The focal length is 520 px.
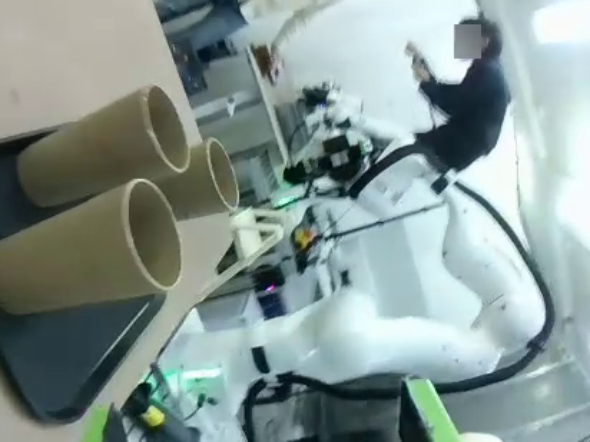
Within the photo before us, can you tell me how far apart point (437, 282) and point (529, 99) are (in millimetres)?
1734

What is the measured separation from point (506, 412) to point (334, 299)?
3210 millimetres

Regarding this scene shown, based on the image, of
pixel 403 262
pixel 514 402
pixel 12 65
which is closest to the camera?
pixel 12 65

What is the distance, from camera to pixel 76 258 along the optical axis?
1.132 ft

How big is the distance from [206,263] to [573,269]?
12.327ft

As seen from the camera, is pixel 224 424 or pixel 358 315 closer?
pixel 358 315

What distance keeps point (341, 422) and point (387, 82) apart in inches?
94.14

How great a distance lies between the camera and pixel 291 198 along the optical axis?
2448mm

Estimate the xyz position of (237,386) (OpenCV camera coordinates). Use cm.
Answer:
(-11.1, 32.3, 97.1)

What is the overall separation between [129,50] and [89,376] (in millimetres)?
554

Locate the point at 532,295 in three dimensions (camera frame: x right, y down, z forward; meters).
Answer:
(0.436, 0.138, 0.883)

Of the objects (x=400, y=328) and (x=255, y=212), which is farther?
(x=255, y=212)

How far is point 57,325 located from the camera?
1.503 feet

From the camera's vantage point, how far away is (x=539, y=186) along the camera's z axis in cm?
412.9

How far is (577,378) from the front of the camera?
11.459 feet

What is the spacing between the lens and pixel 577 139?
320.4 centimetres

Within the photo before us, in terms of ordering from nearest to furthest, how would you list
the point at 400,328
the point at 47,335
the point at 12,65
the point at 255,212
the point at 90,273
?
1. the point at 90,273
2. the point at 47,335
3. the point at 12,65
4. the point at 400,328
5. the point at 255,212

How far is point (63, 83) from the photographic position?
22.90 inches

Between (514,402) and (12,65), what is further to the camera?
(514,402)

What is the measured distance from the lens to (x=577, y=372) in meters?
3.549

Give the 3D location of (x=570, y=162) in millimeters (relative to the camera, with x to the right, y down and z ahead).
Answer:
(2009, -413, 3402)

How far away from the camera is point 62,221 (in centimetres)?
35.8

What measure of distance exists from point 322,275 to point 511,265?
168.2 centimetres
